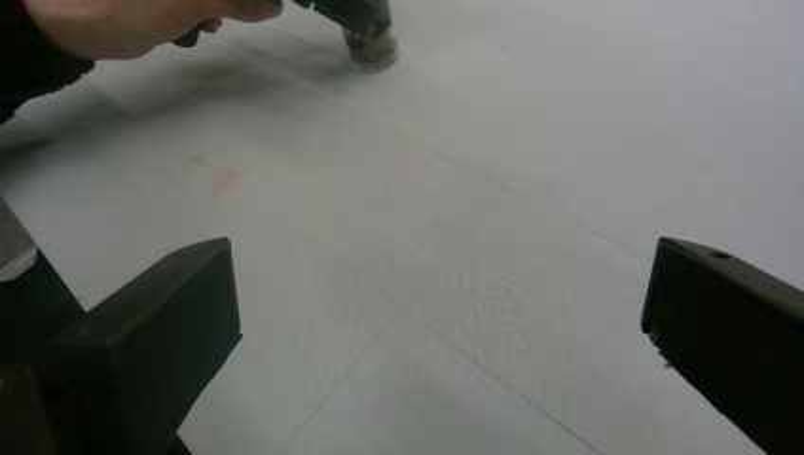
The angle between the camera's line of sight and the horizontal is 56°.
